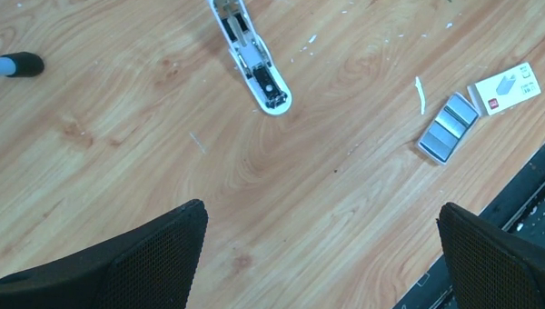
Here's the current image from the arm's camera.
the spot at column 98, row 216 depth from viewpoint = 33.2 cm.
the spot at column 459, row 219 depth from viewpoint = 11.9 cm.
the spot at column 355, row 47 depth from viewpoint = 33.9 cm.
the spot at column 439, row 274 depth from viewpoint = 32.0 cm.
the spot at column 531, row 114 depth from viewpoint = 32.8 cm.
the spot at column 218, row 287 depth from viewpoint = 32.3 cm.
